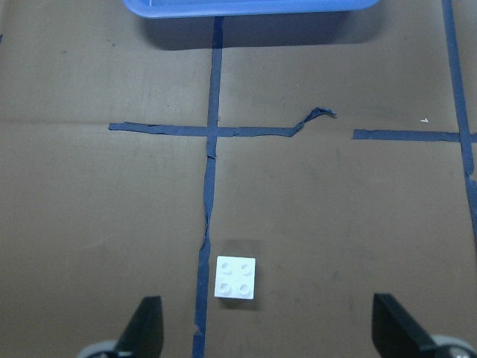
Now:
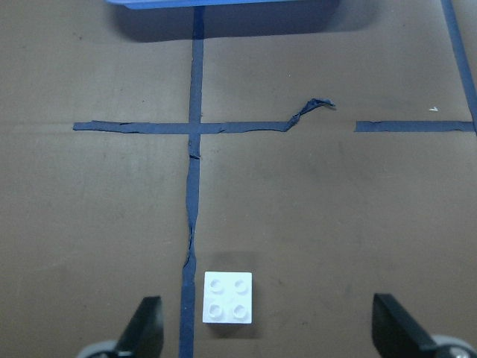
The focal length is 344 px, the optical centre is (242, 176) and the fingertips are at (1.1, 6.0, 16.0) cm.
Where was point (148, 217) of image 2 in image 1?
[172, 207]
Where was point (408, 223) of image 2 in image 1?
[391, 222]
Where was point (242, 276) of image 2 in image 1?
[247, 260]
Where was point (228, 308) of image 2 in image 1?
[235, 286]
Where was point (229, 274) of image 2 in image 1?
[236, 259]
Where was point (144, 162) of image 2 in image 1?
[168, 160]
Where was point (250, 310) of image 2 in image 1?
[253, 288]
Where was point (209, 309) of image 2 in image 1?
[220, 286]
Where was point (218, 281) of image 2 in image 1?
[227, 264]
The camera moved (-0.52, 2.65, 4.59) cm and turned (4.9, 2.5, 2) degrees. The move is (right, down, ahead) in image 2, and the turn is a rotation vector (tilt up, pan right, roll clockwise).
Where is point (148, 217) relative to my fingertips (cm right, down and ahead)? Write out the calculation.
In image 1: (172, 207)
Lens distortion: small
Without the rotation = (172, 207) rotated by (-4.9, -2.5, -2) degrees = (157, 240)
Disparity in y = 240 - 217 = 23 px
Pixels from centre = 240 - 176 = 64 px
Depth = (focal length · move down - pixels from centre · move ahead) / disparity = (344 · 2.65 - 64 · 4.59) / 23 = (911.6 - 293.76) / 23 = 617.84 / 23 = 26.9 cm
Right of the camera = (x - centre x) · depth / focal length = (148 - 242) · 26.9 / 344 = -7.4 cm
Down from the camera = (y - centre y) · depth / focal length = (217 - 176) · 26.9 / 344 = 3.2 cm
From the fingertips = (right, down, depth) - fingertips = (-7.4, 3.2, 26.9) - (1.1, 6.0, 16.0) = (-8.5, -2.8, 10.9) cm
Is that point where the fingertips would close? no
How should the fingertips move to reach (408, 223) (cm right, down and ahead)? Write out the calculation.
In image 1: (391, 222)
Lens distortion: small
Without the rotation = (391, 222) rotated by (-4.9, -2.5, -2) degrees = (377, 246)
Disparity in x = 377 - 408 = -31 px
Pixels from centre = 377 - 242 = 135 px
Depth = (focal length · move right - pixels from centre · move ahead) / disparity = (344 · (-0.52) - 135 · 4.59) / (-31) = (-178.88 - 619.65) / (-31) = -798.53 / (-31) = 25.8 cm
Right of the camera = (x - centre x) · depth / focal length = (408 - 242) · 25.8 / 344 = 12.5 cm
Down from the camera = (y - centre y) · depth / focal length = (223 - 176) · 25.8 / 344 = 3.5 cm
From the fingertips = (right, down, depth) - fingertips = (12.5, 3.5, 25.8) - (1.1, 6.0, 16.0) = (11.4, -2.5, 9.8) cm
Is that point where the fingertips would close? no
